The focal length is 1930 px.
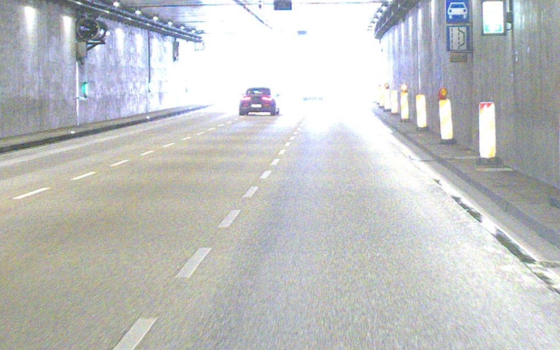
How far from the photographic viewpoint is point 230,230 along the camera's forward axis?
69.1 feet

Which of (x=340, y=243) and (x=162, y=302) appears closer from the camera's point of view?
(x=162, y=302)

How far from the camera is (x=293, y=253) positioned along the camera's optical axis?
18.2 meters

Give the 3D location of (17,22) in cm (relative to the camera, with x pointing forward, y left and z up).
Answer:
(5447, 738, 426)

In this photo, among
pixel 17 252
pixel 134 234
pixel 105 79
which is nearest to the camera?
pixel 17 252

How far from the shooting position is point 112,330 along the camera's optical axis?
12538 mm

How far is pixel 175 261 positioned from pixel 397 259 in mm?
2008

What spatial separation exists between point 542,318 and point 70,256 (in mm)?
5949

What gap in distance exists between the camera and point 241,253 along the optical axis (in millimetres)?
18136

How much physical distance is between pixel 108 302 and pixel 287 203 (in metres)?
11.5

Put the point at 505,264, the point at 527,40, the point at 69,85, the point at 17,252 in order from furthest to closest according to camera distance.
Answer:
1. the point at 69,85
2. the point at 527,40
3. the point at 17,252
4. the point at 505,264

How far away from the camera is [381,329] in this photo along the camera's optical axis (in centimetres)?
1256

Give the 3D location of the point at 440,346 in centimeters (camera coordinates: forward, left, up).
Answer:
(1169, -97, -103)

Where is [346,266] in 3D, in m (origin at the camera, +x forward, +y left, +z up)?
(16.95, -0.59, -0.80)

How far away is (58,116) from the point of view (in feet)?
203

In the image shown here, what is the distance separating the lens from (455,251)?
60.8ft

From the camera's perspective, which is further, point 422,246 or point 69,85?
point 69,85

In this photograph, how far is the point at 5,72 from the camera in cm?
5246

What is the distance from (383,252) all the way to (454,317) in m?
5.00

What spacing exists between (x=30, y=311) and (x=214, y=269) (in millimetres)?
3417

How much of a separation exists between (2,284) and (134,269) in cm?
154

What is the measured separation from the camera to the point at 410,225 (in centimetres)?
2188
